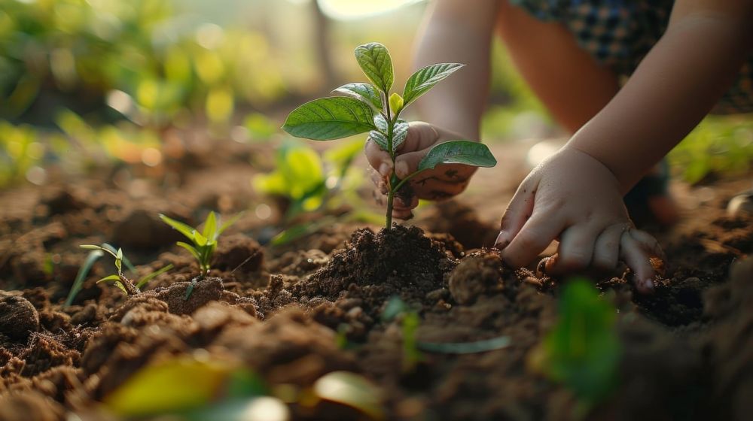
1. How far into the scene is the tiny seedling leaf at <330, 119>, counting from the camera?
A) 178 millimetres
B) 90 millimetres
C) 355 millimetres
C) 355 millimetres
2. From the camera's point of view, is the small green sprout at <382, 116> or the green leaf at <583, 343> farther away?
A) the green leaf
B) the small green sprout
B) the small green sprout
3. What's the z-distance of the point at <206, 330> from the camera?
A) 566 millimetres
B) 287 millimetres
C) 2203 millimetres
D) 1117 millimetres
B) 287 millimetres
